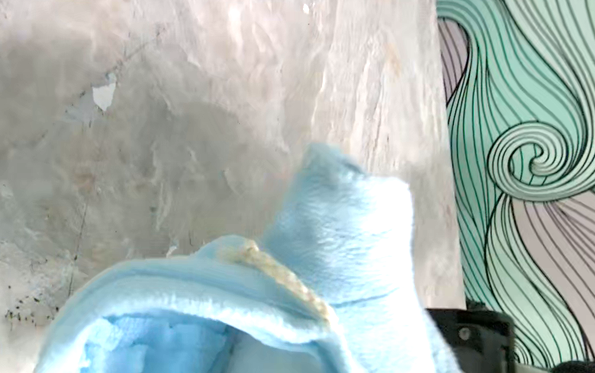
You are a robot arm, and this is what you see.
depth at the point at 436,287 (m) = 0.644
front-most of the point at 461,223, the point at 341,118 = point at 341,118
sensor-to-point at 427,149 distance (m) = 0.644
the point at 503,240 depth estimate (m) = 0.764
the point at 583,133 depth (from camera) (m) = 0.686
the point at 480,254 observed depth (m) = 0.787
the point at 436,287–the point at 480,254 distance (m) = 0.181
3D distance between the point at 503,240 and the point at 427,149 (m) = 0.236
